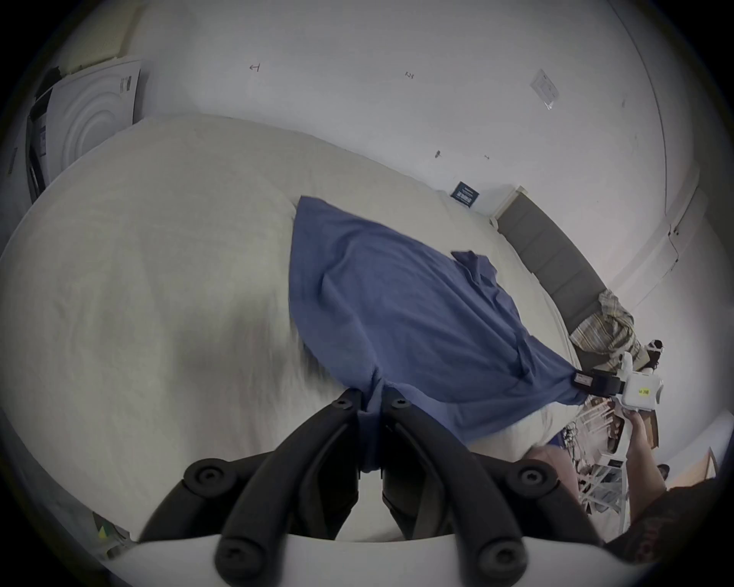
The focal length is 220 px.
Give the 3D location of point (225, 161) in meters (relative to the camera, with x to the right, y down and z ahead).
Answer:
(-0.330, -0.311, 0.375)

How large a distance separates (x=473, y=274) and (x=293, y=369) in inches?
19.10

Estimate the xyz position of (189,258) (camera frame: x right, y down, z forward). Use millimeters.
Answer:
(-236, -48, 224)

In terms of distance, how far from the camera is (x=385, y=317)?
31.6 cm

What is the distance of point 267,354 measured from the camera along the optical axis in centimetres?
21.5

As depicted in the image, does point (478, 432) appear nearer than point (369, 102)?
Yes

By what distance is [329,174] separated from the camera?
54.3 centimetres

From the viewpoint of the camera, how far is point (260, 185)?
37.2 cm

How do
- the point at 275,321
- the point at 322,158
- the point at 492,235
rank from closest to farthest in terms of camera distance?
the point at 275,321 → the point at 322,158 → the point at 492,235

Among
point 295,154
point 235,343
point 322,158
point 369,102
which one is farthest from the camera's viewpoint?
point 369,102

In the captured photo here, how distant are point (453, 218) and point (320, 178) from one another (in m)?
0.569

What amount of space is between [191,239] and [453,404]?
1.466ft

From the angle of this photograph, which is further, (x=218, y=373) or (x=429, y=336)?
(x=429, y=336)

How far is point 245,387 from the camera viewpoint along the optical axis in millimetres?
184

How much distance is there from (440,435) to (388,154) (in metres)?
1.149

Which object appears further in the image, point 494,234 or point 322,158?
point 494,234

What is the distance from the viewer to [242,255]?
267 mm

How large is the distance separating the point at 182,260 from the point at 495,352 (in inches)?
21.20

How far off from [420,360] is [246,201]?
0.396m

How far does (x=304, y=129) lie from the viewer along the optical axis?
0.781 meters

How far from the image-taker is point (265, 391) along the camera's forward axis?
193 millimetres

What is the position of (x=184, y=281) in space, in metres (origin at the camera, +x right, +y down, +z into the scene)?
(-0.224, -0.016, 0.206)

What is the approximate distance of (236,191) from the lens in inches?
13.03
